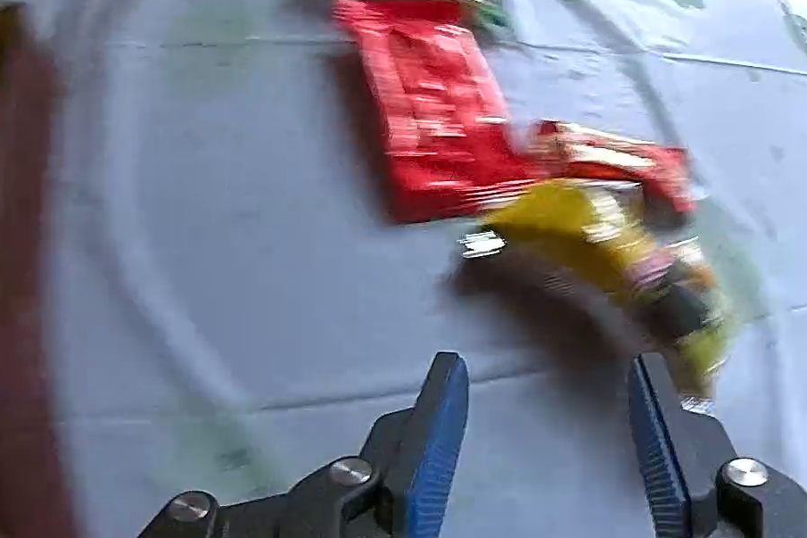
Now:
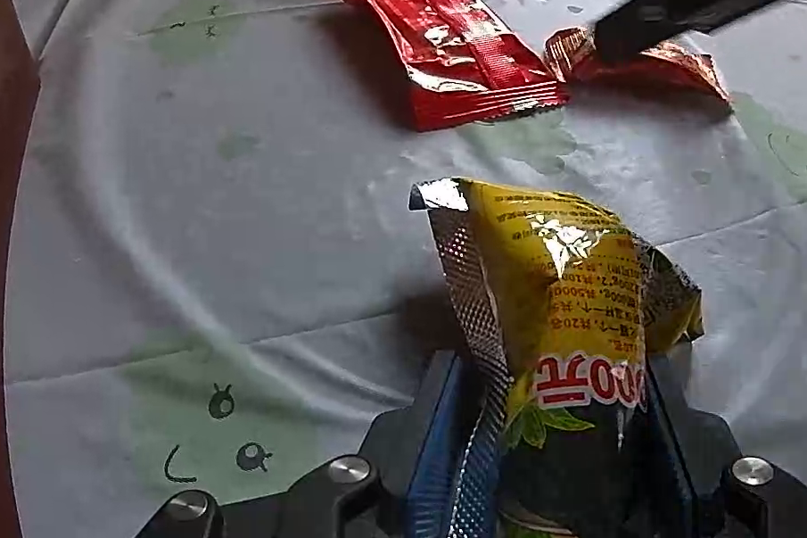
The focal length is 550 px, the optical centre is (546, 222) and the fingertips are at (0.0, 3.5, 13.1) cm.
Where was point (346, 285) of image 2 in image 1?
[332, 372]
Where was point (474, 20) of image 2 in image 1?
[474, 101]
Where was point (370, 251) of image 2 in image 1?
[355, 340]
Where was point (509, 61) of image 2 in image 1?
[495, 156]
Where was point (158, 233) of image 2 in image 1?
[177, 297]
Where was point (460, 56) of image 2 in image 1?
[449, 149]
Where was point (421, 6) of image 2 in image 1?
[425, 75]
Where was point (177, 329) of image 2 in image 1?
[195, 392]
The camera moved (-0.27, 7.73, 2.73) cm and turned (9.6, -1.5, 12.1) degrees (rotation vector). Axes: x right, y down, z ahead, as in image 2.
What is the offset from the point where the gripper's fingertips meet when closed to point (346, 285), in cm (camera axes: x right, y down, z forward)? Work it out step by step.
Match in image 1: (332, 372)
Lens distortion: too large to triangulate
Depth by eye ≈ 13.5 cm
Right of the camera ≈ -5.2 cm
Down from the camera ≈ 1.6 cm
From the fingertips = (right, down, depth) − fingertips = (-5.2, 1.6, 13.5) − (0.0, 3.5, 13.1) = (-5.2, -1.9, 0.4) cm
Would the fingertips close on that exact spot? no
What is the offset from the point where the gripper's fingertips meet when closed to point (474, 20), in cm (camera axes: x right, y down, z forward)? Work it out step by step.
Match in image 1: (474, 101)
Lens distortion: small
Without the rotation = (474, 101) rotated by (-9.6, 1.5, -12.1) degrees = (476, 210)
Shift in y = 210 − 20 = 190 px
Pixels from centre = 210 − 222 = -12 px
Depth = (focal length × move down − pixels from centre × move ahead) / shift = (550 × 7.73 − (-12) × 2.73) / 190 = (4251.5 − (-32.76)) / 190 = 4284.26 / 190 = 22.5 cm
Right of the camera ≈ -3.1 cm
Down from the camera ≈ -8.7 cm
From the fingertips = (right, down, depth) − fingertips = (-3.1, -8.7, 22.5) − (0.0, 3.5, 13.1) = (-3.1, -12.2, 9.4) cm
Would the fingertips close on that exact spot? no
